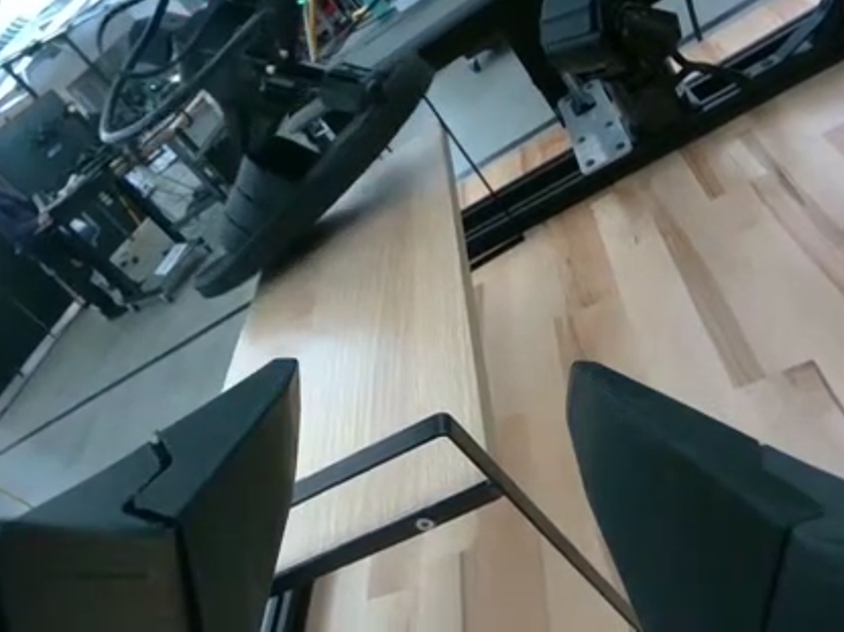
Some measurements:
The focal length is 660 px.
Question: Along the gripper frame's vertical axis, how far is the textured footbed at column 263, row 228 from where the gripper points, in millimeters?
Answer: 91mm down

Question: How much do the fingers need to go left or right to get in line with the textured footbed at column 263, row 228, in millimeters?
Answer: 102mm left

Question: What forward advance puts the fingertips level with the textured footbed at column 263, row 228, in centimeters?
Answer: 41.1cm

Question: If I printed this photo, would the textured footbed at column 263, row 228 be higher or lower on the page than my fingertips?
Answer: higher

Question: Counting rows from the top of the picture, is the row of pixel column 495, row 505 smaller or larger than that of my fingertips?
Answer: larger

